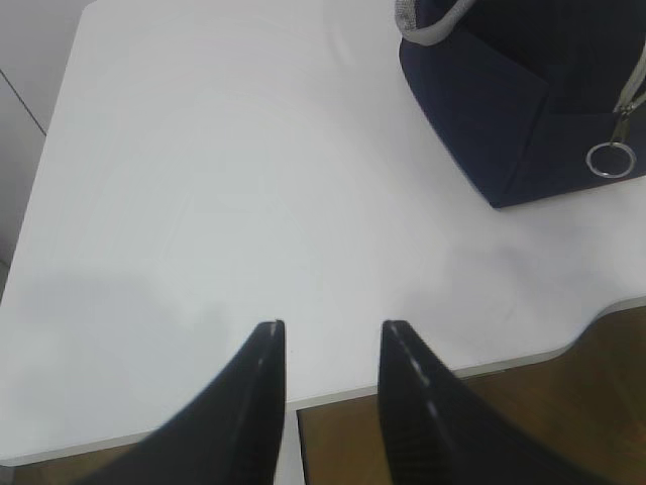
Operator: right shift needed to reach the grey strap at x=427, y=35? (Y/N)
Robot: Y.
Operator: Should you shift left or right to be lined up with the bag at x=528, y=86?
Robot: That's right.
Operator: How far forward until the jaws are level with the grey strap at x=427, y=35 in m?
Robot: About 0.323 m along the axis.
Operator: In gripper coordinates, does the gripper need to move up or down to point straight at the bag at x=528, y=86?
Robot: You'd move up.
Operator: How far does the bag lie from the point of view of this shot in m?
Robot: Roughly 0.317 m from the viewpoint.
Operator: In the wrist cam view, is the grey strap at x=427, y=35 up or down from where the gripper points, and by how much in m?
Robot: Go 0.075 m up.
